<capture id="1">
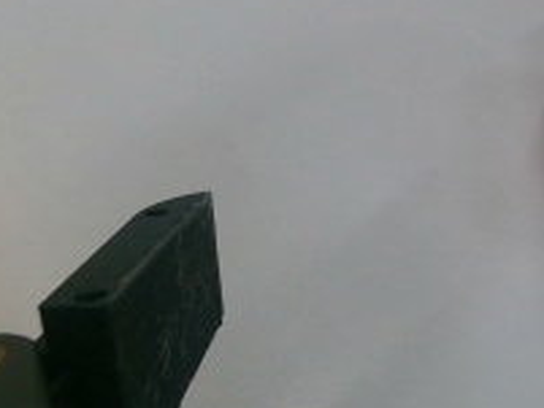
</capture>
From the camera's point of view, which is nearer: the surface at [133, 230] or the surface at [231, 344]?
the surface at [133, 230]
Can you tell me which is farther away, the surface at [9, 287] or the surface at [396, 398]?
the surface at [9, 287]
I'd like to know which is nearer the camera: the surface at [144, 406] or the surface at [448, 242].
the surface at [144, 406]
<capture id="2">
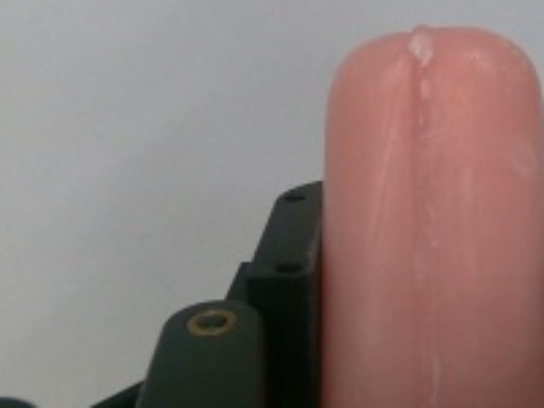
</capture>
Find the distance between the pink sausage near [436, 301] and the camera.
0.08 m
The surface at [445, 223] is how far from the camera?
0.08 m
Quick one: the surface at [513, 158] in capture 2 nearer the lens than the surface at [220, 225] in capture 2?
yes
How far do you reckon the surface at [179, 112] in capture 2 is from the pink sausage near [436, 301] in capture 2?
0.12 m
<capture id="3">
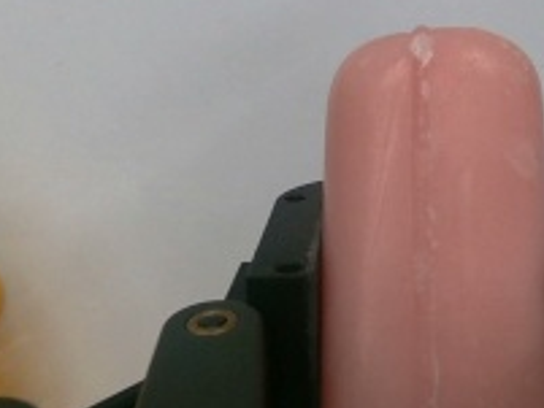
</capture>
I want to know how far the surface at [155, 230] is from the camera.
0.21 m
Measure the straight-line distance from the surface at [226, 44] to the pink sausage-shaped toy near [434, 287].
0.18 m
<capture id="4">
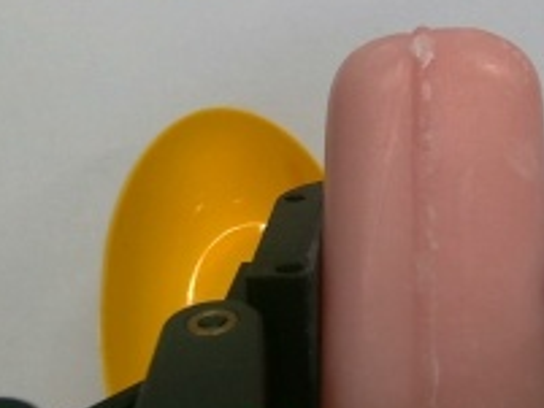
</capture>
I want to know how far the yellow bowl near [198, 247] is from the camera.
0.19 m
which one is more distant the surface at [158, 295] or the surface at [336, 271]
the surface at [158, 295]
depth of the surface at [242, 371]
0.07 m
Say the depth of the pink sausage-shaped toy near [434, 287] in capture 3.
0.08 m
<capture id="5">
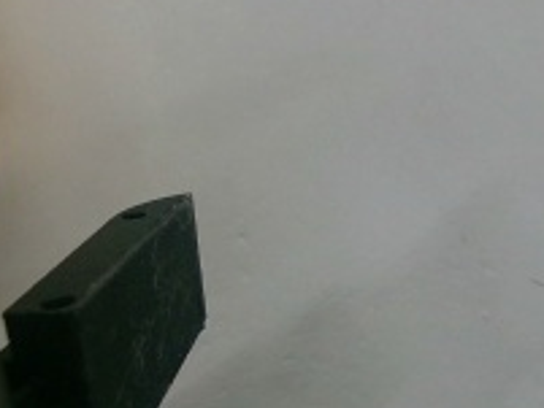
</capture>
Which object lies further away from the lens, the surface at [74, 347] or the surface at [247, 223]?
the surface at [247, 223]
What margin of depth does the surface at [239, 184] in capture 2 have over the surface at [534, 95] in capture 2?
0.08 m
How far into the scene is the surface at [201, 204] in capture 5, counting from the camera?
0.15 m
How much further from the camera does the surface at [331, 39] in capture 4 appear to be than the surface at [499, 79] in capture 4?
0.17 m
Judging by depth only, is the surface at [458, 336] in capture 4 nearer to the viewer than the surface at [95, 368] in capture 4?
yes
